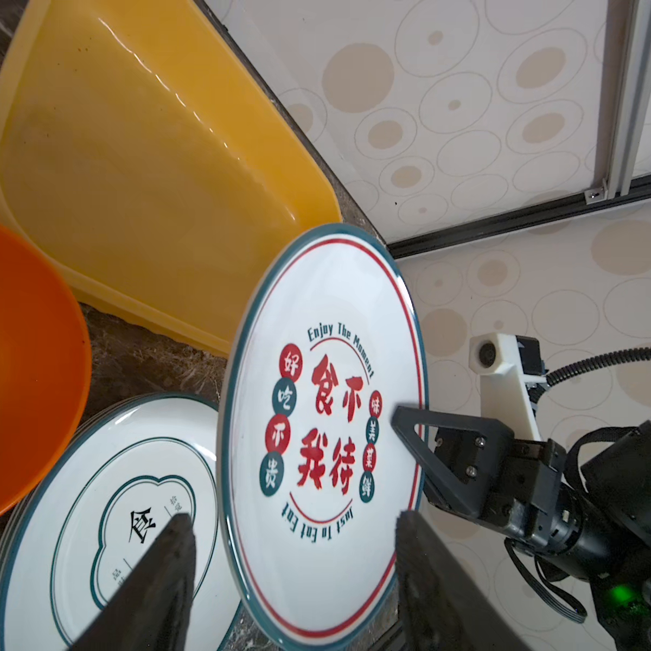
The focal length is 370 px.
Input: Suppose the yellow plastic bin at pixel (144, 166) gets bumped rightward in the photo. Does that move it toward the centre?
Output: yes
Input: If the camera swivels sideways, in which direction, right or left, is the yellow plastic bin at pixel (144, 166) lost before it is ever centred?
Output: right
